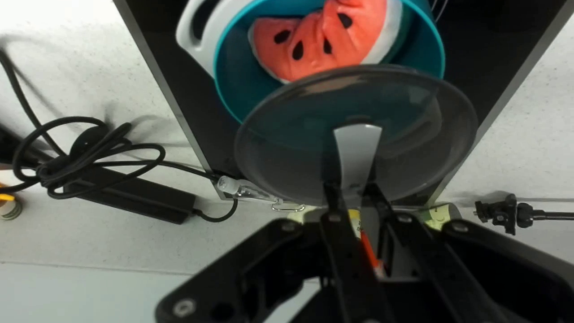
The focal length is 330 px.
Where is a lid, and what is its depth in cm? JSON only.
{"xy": [287, 139], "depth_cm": 15.4}
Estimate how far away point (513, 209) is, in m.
0.406
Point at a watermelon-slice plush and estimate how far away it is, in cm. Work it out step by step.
Location: (314, 45)
Endpoints: (253, 53), (401, 21)
Span in the image = √((401 - 253)² + (53 - 21)²) = 151 px
Physical span ≈ 9.5 cm
Depth = focal length × physical span / span in the image = 330 × 9.5 / 151 = 20.8 cm
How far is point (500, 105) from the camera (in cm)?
28.4
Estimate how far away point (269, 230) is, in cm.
11.8
